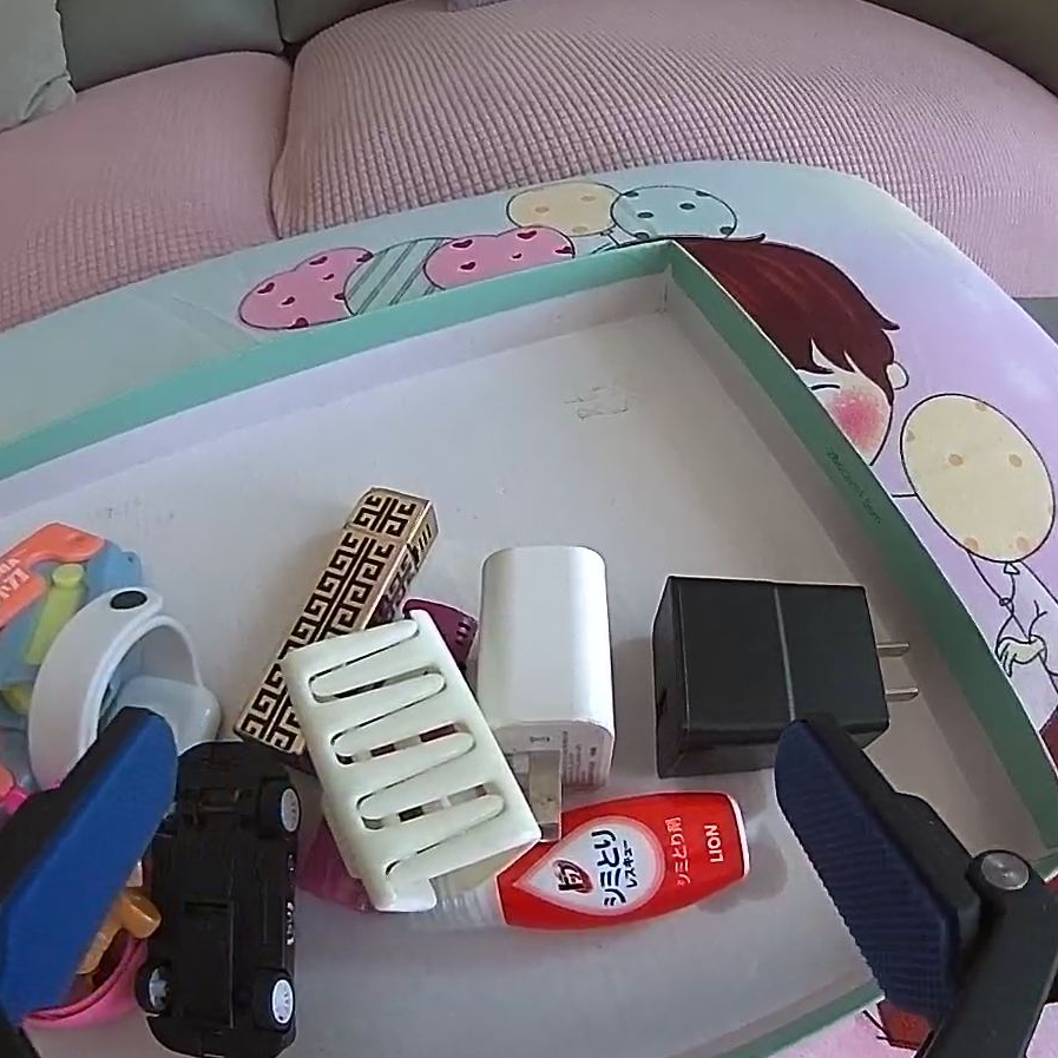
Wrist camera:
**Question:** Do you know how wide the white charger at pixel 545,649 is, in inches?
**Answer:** Best guess: 1.0 in.

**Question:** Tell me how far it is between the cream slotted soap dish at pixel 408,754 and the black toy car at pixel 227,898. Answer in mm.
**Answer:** My estimate is 59 mm.

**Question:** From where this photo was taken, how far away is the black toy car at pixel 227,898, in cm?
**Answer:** Looks like 13.1 cm.

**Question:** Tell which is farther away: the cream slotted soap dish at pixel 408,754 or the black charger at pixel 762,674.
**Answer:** The farther one is the black charger.

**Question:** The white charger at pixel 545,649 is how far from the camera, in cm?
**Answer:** I'd say 13.9 cm.

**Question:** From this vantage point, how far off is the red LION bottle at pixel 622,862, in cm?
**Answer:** I'd estimate 13.2 cm.

